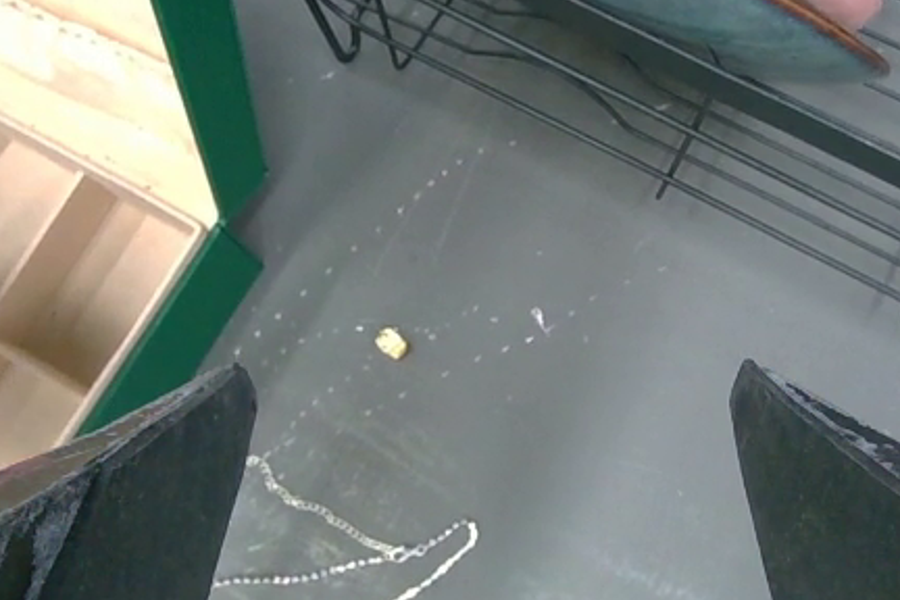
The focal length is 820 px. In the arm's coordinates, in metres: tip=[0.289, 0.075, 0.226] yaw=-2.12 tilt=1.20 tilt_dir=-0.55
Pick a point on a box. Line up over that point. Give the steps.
Box: pixel (51, 134)
Spot straight below the gripper: (488, 482)
Error right in the image ≈ -0.182 m
Error up in the image ≈ 0.133 m
Image right, in the arm's axes = (cos(yaw), sin(yaw)) = (cos(-2.12), sin(-2.12)) = (-0.522, -0.853)
Image up, in the arm's axes = (-sin(yaw), cos(yaw)) = (0.853, -0.522)
Move = error right × image right + error up × image up = -0.182 × (-0.522, -0.853) + 0.133 × (0.853, -0.522) = (0.208, 0.086) m
Goal = tip + move = (0.289, 0.075) + (0.208, 0.086) = (0.497, 0.161) m
Distance to move = √(0.208² + 0.086²) = 0.225 m
Lined up before the move (within 0.02 m)? 0.225 ≥ 0.02, so no
